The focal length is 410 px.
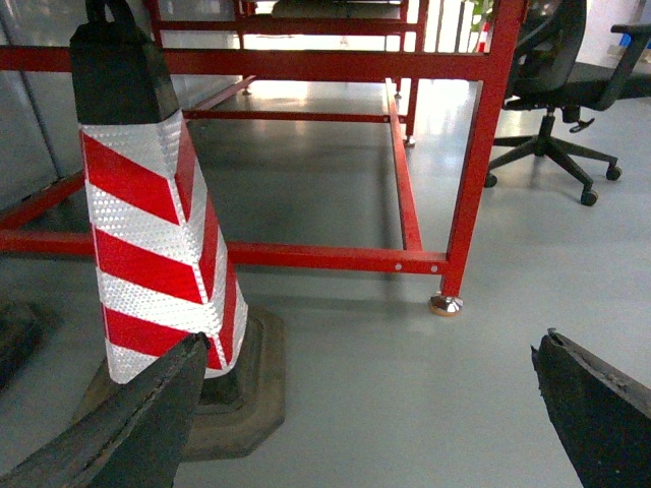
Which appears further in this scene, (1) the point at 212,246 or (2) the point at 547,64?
(2) the point at 547,64

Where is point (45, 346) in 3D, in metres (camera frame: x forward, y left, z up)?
(0.891, 0.629, -0.204)

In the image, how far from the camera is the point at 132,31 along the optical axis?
1.619 ft

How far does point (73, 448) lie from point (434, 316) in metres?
0.966

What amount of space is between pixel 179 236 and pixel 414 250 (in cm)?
57.7

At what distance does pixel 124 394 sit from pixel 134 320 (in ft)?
2.021

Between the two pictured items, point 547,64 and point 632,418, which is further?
point 547,64

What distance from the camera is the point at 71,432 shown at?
6.9 cm

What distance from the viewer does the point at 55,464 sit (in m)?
0.064

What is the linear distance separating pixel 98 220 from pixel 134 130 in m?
0.138

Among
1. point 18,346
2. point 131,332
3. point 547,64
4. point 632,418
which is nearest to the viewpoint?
point 632,418

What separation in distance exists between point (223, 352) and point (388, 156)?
60.95 inches

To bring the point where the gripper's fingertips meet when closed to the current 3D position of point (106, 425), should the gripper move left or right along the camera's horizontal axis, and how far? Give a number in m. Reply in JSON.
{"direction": "left", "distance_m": 0.048}

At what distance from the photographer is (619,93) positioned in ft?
4.598

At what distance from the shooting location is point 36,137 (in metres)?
1.352

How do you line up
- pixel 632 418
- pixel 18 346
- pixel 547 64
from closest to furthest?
pixel 632 418 → pixel 18 346 → pixel 547 64

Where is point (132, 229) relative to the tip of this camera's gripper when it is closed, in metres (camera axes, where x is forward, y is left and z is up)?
(0.469, 0.288, 0.056)

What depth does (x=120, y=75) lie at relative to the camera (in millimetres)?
496

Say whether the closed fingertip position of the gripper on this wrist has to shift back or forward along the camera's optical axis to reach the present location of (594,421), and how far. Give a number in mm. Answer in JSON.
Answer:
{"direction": "back", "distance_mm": 22}

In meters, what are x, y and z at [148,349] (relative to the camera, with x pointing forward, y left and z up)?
(0.652, 0.295, -0.154)

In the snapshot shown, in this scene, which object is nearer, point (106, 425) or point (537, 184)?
point (106, 425)

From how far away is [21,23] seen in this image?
1275 mm

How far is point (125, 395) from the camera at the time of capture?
79mm

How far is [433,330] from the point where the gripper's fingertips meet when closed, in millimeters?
881

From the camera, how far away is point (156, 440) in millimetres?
80

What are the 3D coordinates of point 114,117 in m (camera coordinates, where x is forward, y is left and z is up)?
(0.512, 0.274, 0.171)
